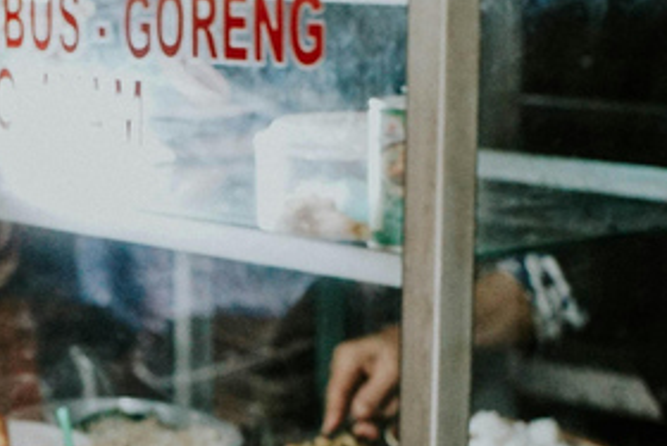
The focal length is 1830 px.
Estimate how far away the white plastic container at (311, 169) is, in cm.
177.4
